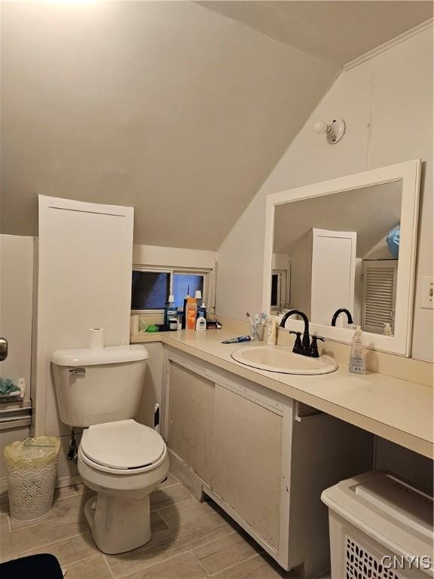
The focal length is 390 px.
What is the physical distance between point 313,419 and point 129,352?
0.99m

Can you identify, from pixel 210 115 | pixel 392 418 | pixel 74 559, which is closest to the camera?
pixel 392 418

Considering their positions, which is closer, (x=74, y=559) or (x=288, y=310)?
(x=74, y=559)

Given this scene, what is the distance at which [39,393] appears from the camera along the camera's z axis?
199cm

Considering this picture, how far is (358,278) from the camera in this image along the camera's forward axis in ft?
5.66

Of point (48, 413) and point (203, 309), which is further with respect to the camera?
point (203, 309)

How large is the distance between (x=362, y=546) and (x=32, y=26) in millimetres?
2025

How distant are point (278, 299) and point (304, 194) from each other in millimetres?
574

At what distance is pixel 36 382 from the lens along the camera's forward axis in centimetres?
199

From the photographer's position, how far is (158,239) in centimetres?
249

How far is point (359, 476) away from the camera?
51.1 inches

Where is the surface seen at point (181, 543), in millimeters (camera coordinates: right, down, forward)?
(-152, 1100, 1693)

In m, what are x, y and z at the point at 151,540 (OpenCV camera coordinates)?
(-0.29, 1.10, 1.70)

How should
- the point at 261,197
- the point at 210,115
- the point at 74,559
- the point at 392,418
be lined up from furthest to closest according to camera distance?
the point at 261,197
the point at 210,115
the point at 74,559
the point at 392,418

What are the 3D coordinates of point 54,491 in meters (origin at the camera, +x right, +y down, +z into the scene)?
(-0.84, 1.05, 2.03)

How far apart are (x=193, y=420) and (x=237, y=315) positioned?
72cm

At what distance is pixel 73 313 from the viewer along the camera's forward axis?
81.3 inches

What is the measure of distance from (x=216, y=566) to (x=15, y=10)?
86.8 inches

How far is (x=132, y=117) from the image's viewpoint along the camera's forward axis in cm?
179

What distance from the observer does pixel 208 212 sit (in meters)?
2.41

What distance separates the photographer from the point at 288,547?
1431 millimetres

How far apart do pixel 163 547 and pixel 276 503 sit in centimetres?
57

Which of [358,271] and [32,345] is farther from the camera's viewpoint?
[32,345]
